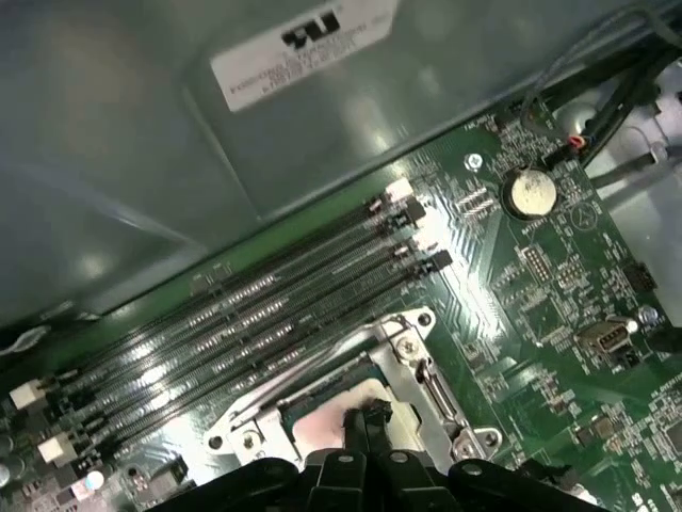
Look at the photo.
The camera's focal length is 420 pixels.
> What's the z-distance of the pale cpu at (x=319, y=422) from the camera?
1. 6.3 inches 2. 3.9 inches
1
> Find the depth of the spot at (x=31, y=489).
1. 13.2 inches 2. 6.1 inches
2
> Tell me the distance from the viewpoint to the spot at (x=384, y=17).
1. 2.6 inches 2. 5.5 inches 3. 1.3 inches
1
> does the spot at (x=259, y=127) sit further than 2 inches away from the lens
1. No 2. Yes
2
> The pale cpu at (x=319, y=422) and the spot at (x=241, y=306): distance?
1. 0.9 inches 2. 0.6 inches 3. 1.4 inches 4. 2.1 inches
4
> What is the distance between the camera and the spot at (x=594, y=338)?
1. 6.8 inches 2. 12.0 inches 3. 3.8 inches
1
